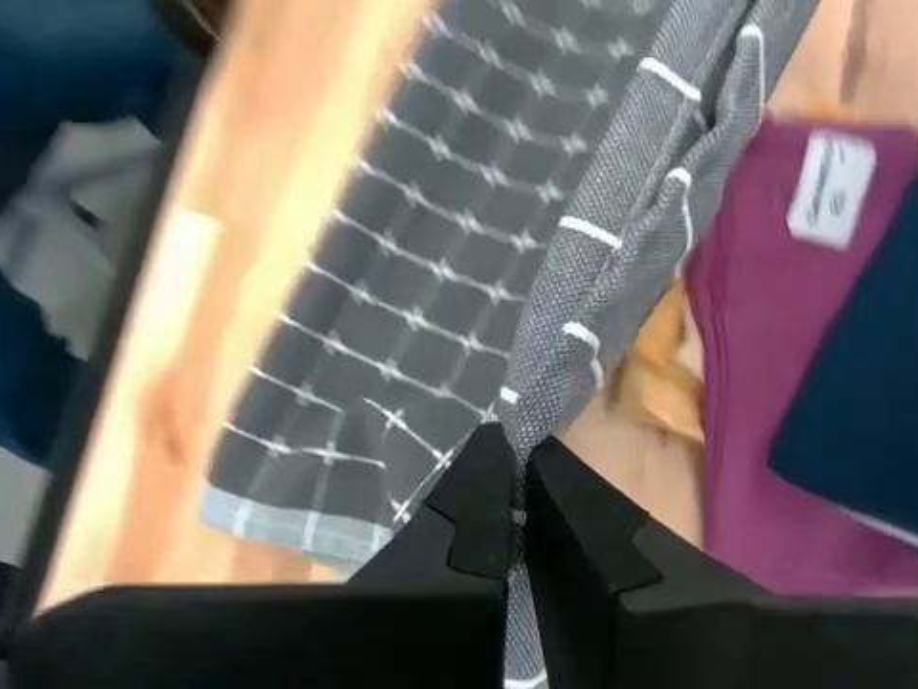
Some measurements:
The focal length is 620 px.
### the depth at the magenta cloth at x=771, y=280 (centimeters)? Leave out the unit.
29.7

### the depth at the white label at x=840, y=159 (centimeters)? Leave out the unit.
30.3

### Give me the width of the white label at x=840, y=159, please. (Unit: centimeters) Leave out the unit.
3.5

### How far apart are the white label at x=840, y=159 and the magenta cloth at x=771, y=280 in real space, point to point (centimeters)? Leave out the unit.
7.1

